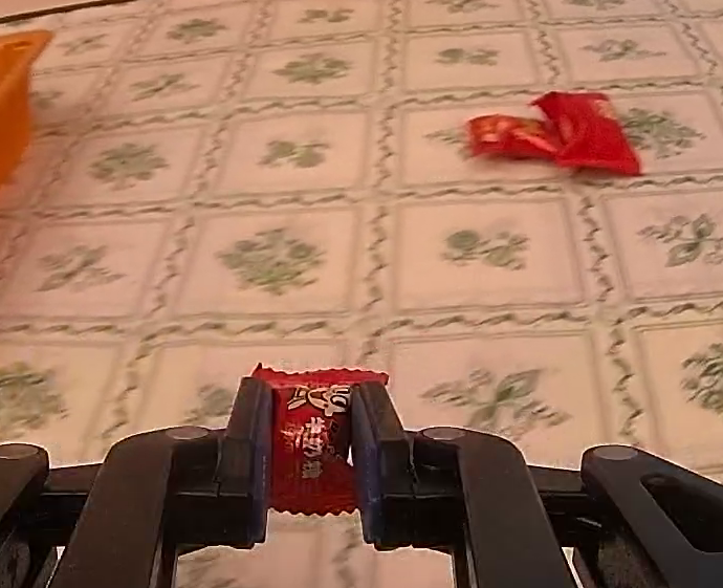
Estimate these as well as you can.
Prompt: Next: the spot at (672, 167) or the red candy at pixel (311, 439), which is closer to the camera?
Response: red candy at pixel (311, 439)

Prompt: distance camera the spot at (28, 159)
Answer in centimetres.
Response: 46.7

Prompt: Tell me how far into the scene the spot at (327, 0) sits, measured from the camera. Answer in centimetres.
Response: 57.3

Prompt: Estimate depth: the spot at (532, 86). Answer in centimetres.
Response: 44.4

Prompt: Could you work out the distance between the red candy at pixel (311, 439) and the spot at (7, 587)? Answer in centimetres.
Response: 6.0

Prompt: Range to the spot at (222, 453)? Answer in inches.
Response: 3.9

